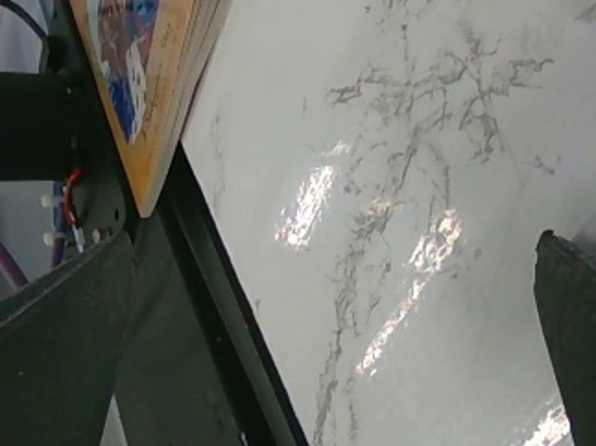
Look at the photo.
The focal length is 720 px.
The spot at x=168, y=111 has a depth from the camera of 31.6 cm.
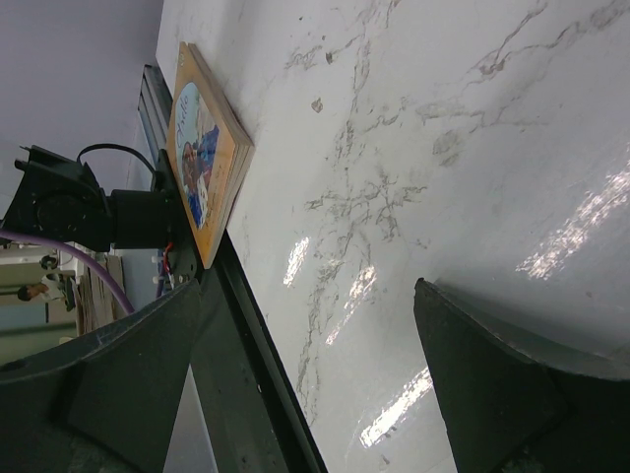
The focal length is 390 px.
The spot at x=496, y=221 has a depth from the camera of 12.8 cm.
